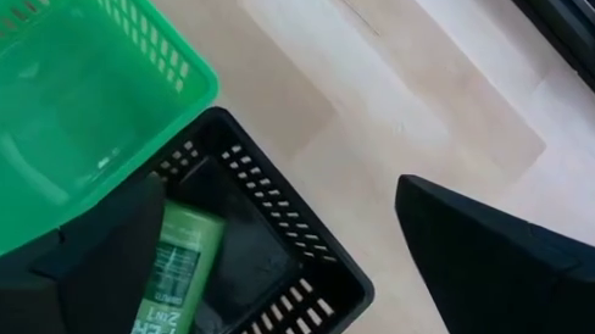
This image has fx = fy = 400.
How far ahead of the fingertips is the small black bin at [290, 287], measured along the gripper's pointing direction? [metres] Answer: 0.077 m in the pointing direction.
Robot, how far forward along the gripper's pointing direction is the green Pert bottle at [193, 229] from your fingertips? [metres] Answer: About 0.070 m, forward only.
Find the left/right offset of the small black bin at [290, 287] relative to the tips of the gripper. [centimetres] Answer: 1.1 cm to the right, more or less.
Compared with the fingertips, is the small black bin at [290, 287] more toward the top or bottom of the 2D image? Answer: The small black bin at [290, 287] is nearer the bottom of the 2D image than the fingertips.
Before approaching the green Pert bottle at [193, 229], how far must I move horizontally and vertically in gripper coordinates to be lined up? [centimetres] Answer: You'd move 3.9 cm to the left and 5.7 cm down.
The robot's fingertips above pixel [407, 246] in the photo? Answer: Yes.
